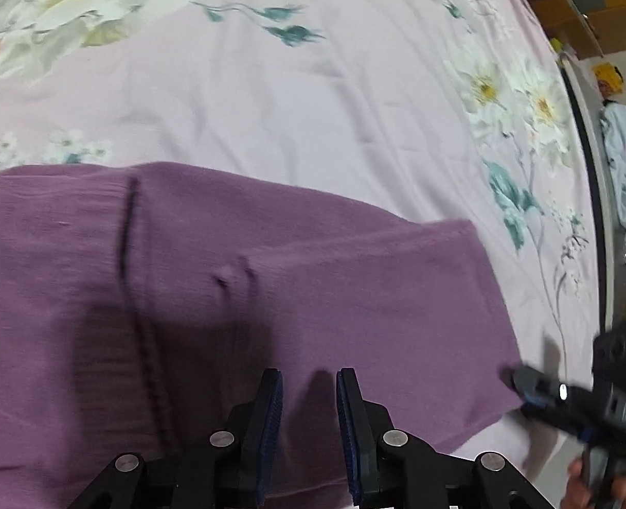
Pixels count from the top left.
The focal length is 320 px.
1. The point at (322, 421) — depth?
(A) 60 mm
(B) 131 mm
B
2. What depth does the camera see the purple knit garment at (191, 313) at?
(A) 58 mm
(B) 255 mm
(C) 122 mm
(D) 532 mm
C
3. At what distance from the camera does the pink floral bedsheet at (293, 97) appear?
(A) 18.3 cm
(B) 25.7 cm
A
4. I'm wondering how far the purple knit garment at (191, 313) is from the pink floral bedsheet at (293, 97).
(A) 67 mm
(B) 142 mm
B
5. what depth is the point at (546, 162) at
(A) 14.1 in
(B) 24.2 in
A
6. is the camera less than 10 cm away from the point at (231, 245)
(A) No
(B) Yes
A
